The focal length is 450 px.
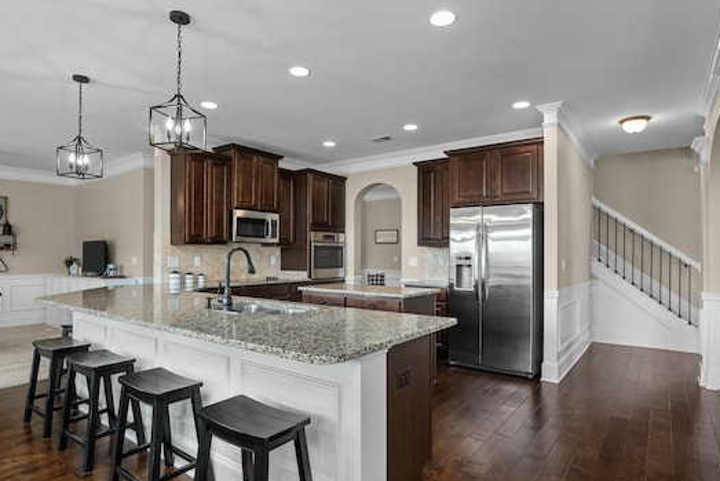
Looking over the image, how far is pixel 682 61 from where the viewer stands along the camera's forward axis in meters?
3.18

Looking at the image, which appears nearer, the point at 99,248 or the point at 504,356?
the point at 504,356

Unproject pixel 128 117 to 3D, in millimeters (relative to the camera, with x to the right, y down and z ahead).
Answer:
(-2302, -1216, 4570)

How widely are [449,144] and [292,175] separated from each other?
218 centimetres

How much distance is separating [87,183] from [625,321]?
8329 mm

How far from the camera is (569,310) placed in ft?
15.9

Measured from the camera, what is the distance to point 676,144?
5.61 m

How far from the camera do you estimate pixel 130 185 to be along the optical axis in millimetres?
6640

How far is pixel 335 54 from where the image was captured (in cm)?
311

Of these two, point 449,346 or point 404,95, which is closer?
point 404,95

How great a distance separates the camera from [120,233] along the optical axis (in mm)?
6803

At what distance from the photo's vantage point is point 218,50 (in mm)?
3031

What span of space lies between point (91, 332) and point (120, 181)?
13.7ft

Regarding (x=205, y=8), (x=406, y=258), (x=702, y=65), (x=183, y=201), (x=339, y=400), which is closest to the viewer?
(x=339, y=400)

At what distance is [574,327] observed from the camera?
5.07 metres

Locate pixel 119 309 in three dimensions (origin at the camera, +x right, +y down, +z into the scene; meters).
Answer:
(-1.41, 0.41, 2.66)

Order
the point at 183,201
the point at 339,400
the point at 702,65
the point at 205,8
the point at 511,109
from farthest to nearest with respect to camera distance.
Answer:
the point at 183,201
the point at 511,109
the point at 702,65
the point at 205,8
the point at 339,400

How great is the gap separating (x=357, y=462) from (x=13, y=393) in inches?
145

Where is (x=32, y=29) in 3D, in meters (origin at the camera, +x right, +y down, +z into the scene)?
(-1.95, -1.25, 2.75)

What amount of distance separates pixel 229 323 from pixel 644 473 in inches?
94.2

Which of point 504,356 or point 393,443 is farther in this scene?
point 504,356

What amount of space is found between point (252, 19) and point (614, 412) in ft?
12.1

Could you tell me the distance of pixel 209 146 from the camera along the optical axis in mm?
5523
